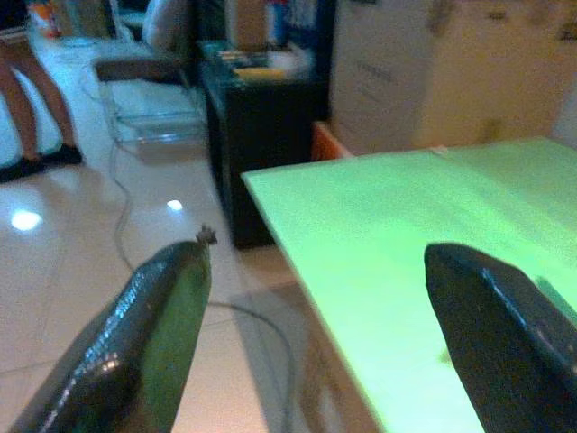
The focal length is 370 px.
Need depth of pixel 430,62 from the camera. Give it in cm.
56.3 cm
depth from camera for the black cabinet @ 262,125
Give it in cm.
92.5 cm
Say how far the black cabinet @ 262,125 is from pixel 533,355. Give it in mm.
908 mm
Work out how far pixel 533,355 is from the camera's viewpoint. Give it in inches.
2.4 in
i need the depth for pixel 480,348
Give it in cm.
7.5 cm
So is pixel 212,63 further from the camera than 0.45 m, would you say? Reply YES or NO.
YES
